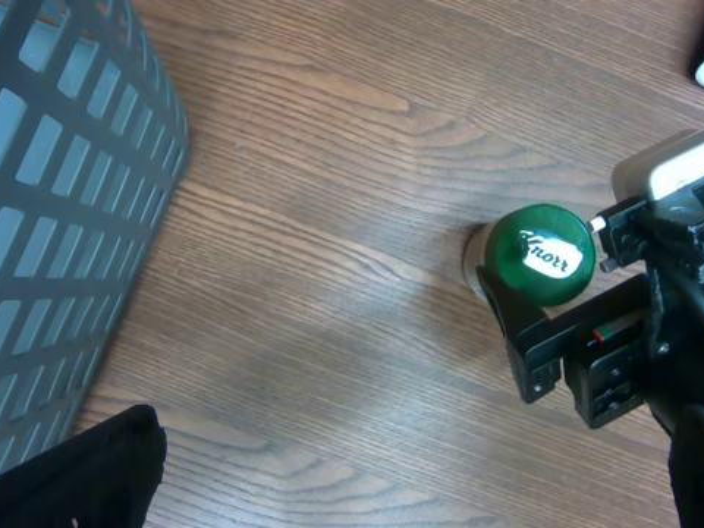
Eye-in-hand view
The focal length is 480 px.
Q: Quick one: depth of the green-lidded jar at pixel (540,255) (cm)? Digits only.
A: 28.3
Q: Quick one: depth of the wooden table at pixel (307,338) (cm)? Digits only.
A: 36.7
Q: Quick one: depth of the point at (643,211) (cm)? Digits only.
A: 16.3
Q: Quick one: depth of the point at (625,49) (cm)? Digits only.
A: 38.7
Q: Quick one: depth of the point at (103,213) (cm)? Digits only.
A: 25.2
Q: Quick one: depth of the point at (93,483) (cm)? Digits only.
A: 7.7
